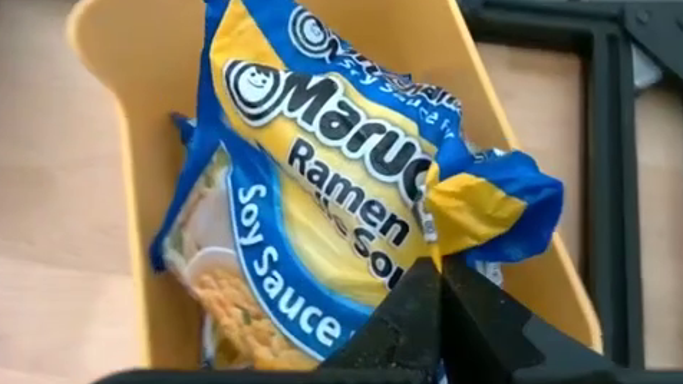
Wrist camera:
How far away from the viewer does the yellow-and-blue noodle packet located at (314, 179) sit? Measure in inches.
4.9
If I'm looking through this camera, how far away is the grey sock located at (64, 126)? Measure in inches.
Not found.
At what distance from the camera does the spot at pixel (613, 108) appear? Measure in inches.
8.3
